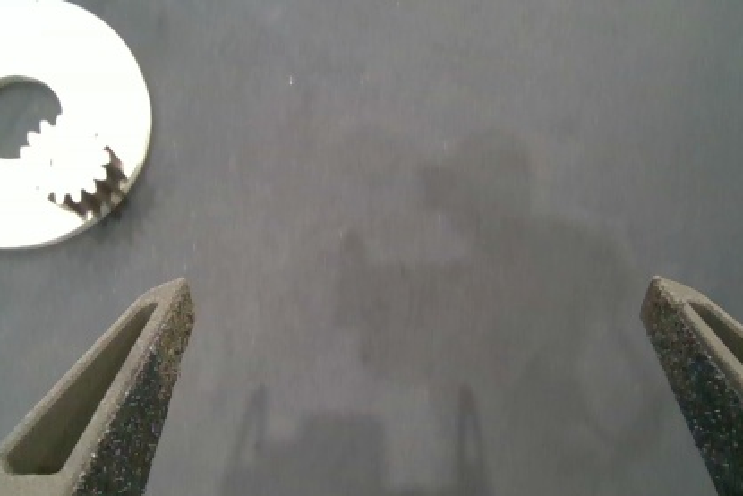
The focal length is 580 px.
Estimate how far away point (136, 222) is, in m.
0.303
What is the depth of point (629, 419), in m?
0.297
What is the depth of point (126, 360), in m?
0.098
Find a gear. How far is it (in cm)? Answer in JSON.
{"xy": [76, 163], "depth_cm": 28.6}
